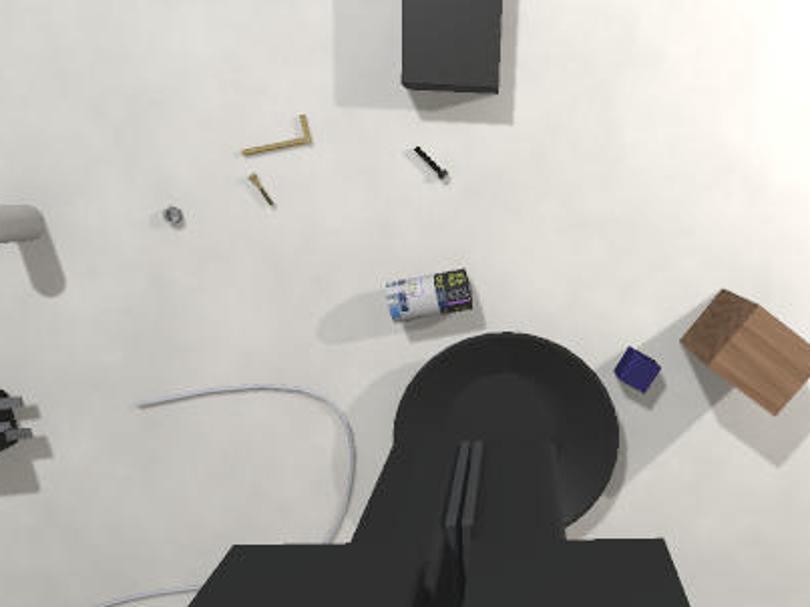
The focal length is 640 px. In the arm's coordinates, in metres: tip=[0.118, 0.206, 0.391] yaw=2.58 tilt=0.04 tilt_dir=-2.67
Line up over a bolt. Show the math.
Bolt: at (441, 171)
Where the gripper would land: (495, 278)
Error right in the image ≈ -0.030 m
Error up in the image ≈ 0.068 m
Image right, in the arm's axes = (cos(yaw), sin(yaw)) = (cos(2.58), sin(2.58)) = (-0.846, 0.533)
Image up, in the arm's axes = (-sin(yaw), cos(yaw)) = (-0.533, -0.846)
Move = error right · image right + error up · image up = -0.030 · (-0.846, 0.533) + 0.068 · (-0.533, -0.846) = (-0.011, -0.074) m
New position = tip + move = (0.118, 0.206) + (-0.011, -0.074) = (0.107, 0.132) m
Length of the move = √((-0.011)² + (-0.074)²) = 0.075 m
Lined up before the move (within 0.02 m)? 0.075 ≥ 0.02, so no
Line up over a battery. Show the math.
Battery: at (429, 296)
Where the gripper would land: (495, 278)
Error right in the image ≈ -0.040 m
Error up in the image ≈ -0.006 m
Image right, in the arm's axes = (cos(yaw), sin(yaw)) = (cos(2.58), sin(2.58)) = (-0.846, 0.533)
Image up, in the arm's axes = (-sin(yaw), cos(yaw)) = (-0.533, -0.846)
Move = error right · image right + error up · image up = -0.040 · (-0.846, 0.533) + (-0.006) · (-0.533, -0.846) = (0.037, -0.016) m
New position = tip + move = (0.118, 0.206) + (0.037, -0.016) = (0.155, 0.190) m
Length of the move = √(0.037² + (-0.016)²) = 0.040 m
Lined up before the move (within 0.02 m)? 0.040 ≥ 0.02, so no
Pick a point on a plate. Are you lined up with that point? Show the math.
Plate: at (517, 407)
Where the gripper would land: (495, 278)
Error right in the image ≈ 0.012 m
Error up in the image ≈ -0.086 m
Image right, in the arm's axes = (cos(yaw), sin(yaw)) = (cos(2.58), sin(2.58)) = (-0.846, 0.533)
Image up, in the arm's axes = (-sin(yaw), cos(yaw)) = (-0.533, -0.846)
Move = error right · image right + error up · image up = 0.012 · (-0.846, 0.533) + (-0.086) · (-0.533, -0.846) = (0.036, 0.079) m
New position = tip + move = (0.118, 0.206) + (0.036, 0.079) = (0.154, 0.285) m
Length of the move = √(0.036² + 0.079²) = 0.087 m
Lined up (within 0.02 m)? 0.087 ≥ 0.02, so no
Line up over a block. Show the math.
Block: at (636, 370)
Where the gripper would land: (495, 278)
Error right in the image ≈ 0.088 m
Error up in the image ≈ -0.059 m
Image right, in the arm's axes = (cos(yaw), sin(yaw)) = (cos(2.58), sin(2.58)) = (-0.846, 0.533)
Image up, in the arm's axes = (-sin(yaw), cos(yaw)) = (-0.533, -0.846)
Move = error right · image right + error up · image up = 0.088 · (-0.846, 0.533) + (-0.059) · (-0.533, -0.846) = (-0.043, 0.097) m
New position = tip + move = (0.118, 0.206) + (-0.043, 0.097) = (0.075, 0.303) m
Length of the move = √((-0.043)² + 0.097²) = 0.106 m
Lined up before the move (within 0.02 m)? 0.106 ≥ 0.02, so no
